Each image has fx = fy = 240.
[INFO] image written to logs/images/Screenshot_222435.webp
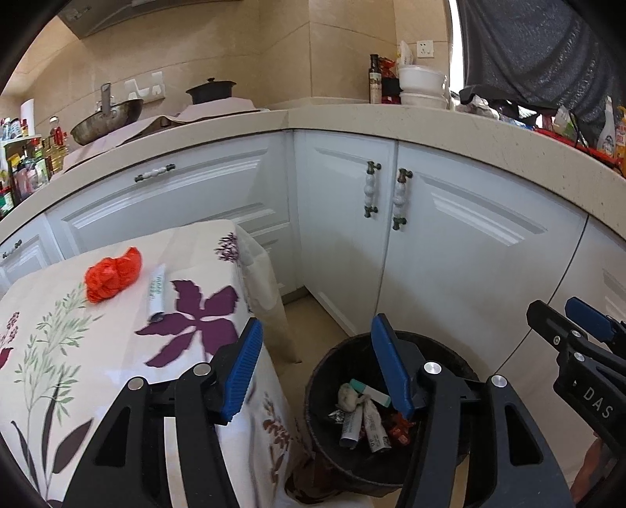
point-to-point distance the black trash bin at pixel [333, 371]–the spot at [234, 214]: 54.6 cm
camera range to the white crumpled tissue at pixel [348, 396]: 38.6 cm
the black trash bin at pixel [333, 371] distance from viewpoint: 37.3 cm
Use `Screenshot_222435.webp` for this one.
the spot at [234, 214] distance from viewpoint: 70.3 cm
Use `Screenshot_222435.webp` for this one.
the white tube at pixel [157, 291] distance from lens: 21.1 cm
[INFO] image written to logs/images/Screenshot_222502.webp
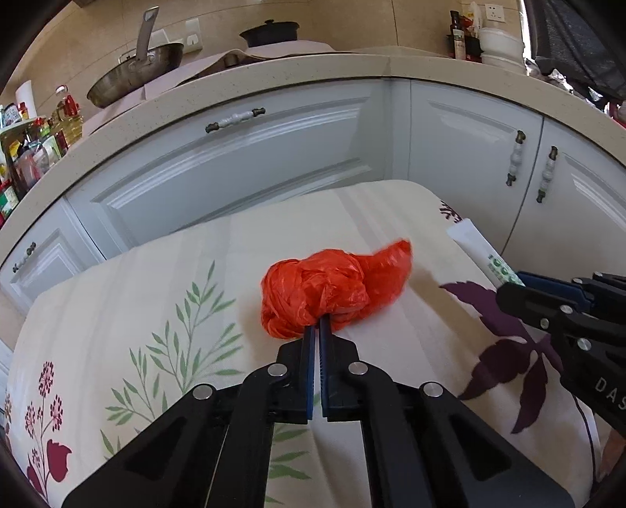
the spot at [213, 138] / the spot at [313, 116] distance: 22.3 cm
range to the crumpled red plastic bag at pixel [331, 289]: 11.3 cm
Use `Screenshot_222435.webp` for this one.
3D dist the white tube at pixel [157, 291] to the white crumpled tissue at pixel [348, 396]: 35.7 cm
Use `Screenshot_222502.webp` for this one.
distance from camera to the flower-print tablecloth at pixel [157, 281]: 20.2 cm
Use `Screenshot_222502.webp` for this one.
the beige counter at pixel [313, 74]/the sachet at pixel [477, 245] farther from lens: the beige counter
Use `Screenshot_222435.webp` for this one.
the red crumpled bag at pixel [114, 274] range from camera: 20.8 cm
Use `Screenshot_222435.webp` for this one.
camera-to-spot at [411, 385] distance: 7.1 cm
